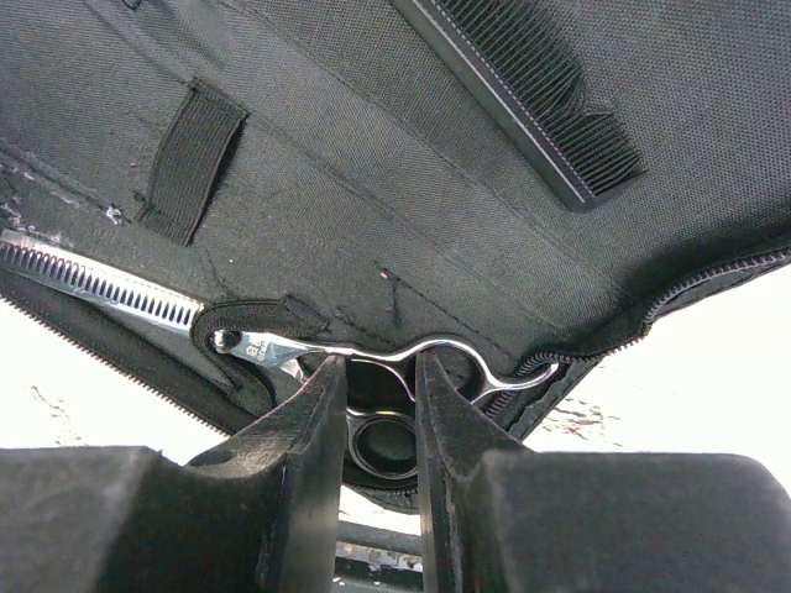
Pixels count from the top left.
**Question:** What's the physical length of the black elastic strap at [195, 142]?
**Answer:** about 1.7 inches

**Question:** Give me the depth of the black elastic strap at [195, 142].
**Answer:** about 5.1 inches

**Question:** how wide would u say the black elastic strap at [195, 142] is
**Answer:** about 0.7 inches

